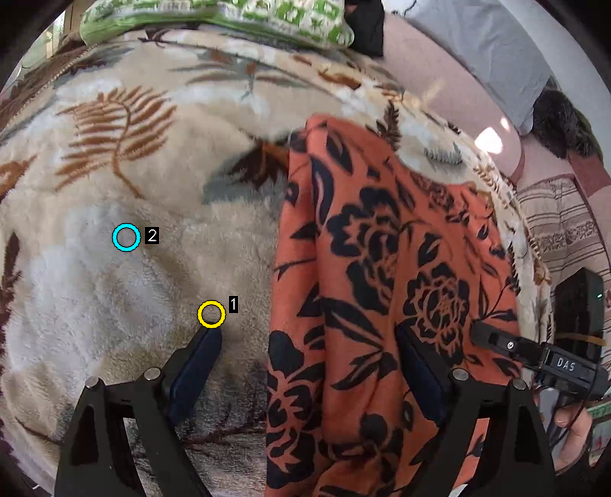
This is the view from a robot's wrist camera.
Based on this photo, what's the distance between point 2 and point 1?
60 mm.
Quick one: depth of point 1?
108 mm.
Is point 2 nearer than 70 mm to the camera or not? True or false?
False.
